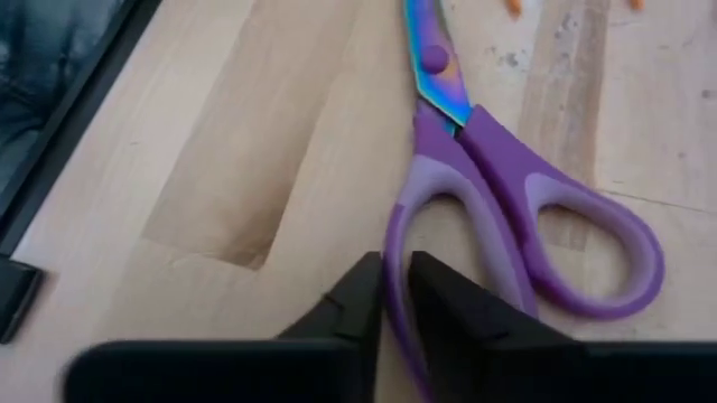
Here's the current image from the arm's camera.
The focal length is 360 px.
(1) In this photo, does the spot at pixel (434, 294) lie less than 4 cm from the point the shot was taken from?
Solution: no
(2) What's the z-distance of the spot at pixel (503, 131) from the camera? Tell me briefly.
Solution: Its depth is about 10.4 cm.
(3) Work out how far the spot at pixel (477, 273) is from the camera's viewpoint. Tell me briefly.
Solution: Maybe 10.0 cm.
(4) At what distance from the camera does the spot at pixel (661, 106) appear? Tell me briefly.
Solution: Roughly 10.6 cm from the viewpoint.
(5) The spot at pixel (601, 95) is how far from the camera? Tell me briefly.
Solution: Roughly 10.9 cm.
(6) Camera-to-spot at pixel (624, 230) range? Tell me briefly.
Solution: Around 10.0 cm.
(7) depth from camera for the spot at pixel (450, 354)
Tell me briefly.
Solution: About 7.2 cm from the camera.
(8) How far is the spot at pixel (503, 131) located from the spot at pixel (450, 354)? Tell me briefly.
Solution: Looks like 6.4 cm.
